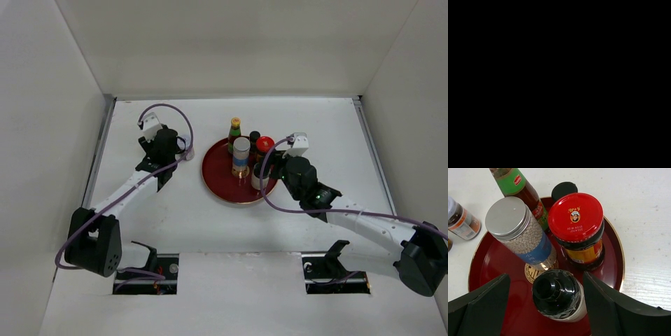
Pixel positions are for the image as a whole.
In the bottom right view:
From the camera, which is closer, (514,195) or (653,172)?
(514,195)

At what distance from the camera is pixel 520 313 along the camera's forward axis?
317mm

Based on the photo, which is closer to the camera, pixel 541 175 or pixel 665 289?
pixel 665 289

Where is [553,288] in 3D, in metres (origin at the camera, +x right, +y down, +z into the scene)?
(-0.006, 0.036, 0.171)

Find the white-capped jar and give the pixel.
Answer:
(453,217)

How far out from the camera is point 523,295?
0.329 meters

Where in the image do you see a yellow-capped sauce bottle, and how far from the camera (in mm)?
(508, 172), 231 mm

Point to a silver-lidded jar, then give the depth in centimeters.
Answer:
[520,232], 21.3 centimeters

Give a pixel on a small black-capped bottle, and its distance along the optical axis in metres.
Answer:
(564, 190), 0.264 metres

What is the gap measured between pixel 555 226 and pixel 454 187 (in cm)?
47.8

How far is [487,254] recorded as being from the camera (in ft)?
1.268

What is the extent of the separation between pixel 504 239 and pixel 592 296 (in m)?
0.142

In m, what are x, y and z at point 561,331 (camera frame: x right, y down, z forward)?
(0.003, 0.131, 0.287)

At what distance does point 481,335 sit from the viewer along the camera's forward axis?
0.291 feet

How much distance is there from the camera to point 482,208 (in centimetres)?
45.5

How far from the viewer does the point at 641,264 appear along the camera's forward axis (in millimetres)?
302

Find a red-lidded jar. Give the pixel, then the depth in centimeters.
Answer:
[582,227], 19.8 centimeters

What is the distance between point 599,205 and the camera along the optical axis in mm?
204

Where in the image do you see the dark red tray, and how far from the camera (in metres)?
[493,266], 0.372 metres

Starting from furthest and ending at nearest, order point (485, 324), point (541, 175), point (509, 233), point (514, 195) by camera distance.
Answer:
point (541, 175), point (514, 195), point (509, 233), point (485, 324)

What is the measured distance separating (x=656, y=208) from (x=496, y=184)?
0.400 metres

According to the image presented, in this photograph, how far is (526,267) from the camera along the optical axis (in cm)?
34.9

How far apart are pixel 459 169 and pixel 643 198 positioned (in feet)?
1.828
